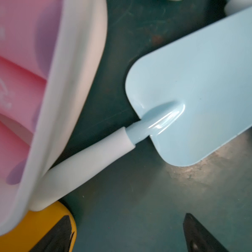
Laterally, the blue shovel near (222, 86) lies away from the gripper tips by 5.8 cm right.
The forward offset of the blue shovel near (222, 86) from the gripper's fingertips along the gripper's axis is 2.6 cm.
In the tool frame, the up-or-down offset from the tool line to the blue shovel near (222, 86) is 7.3 cm up.
